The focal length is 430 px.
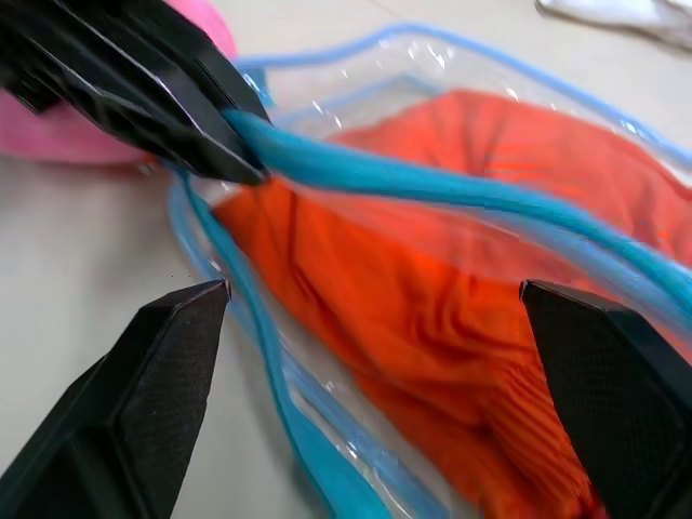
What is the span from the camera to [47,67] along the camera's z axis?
99 mm

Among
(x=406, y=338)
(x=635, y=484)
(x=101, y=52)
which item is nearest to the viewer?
(x=635, y=484)

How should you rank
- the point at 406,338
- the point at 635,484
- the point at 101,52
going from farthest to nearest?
the point at 406,338, the point at 101,52, the point at 635,484

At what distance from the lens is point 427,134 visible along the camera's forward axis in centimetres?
19.8

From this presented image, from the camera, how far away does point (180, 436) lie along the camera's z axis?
72 millimetres

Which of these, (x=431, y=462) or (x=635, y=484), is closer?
(x=635, y=484)

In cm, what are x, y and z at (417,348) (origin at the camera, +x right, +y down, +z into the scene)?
(2.4, 2.9, 13.7)

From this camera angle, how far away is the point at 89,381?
6.0cm

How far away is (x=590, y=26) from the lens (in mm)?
414

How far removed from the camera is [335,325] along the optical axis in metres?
0.148

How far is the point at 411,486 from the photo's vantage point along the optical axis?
0.132m

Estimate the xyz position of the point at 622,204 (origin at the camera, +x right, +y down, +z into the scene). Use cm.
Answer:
(11.6, -2.2, 17.5)

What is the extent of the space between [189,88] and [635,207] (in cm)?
17.4

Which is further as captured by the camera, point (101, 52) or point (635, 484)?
point (101, 52)

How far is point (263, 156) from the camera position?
4.04 inches

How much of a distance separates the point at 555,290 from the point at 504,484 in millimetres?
65

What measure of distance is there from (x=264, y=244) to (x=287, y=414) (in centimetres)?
6.2

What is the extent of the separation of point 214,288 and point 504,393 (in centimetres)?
8.8

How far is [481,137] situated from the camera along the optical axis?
7.67 inches

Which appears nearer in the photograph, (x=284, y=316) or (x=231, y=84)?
(x=231, y=84)

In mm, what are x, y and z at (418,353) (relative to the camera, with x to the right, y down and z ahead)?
(25, 30, 136)

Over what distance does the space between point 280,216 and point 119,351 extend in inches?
4.07

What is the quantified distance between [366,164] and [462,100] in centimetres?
14.7
